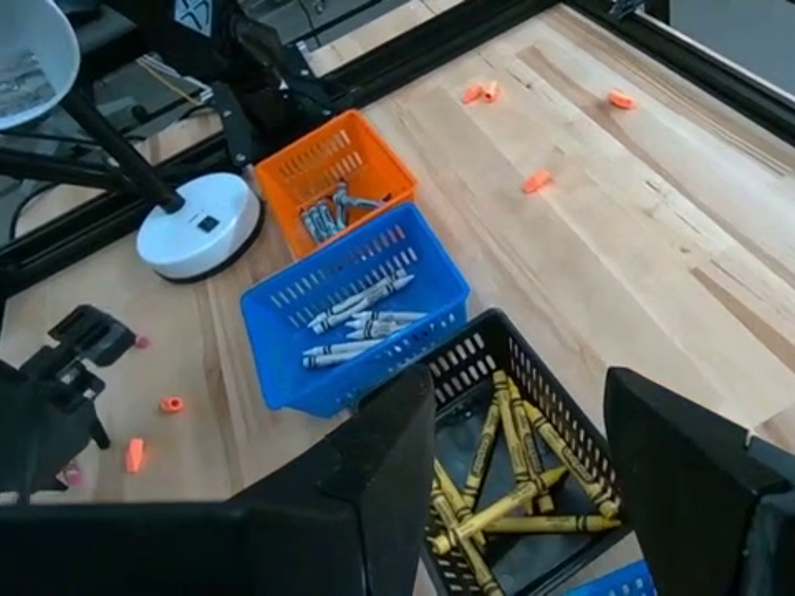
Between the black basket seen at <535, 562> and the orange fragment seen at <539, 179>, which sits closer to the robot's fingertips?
the black basket
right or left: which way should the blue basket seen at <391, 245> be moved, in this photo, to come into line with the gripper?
right
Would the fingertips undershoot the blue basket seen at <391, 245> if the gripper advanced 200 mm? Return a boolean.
true
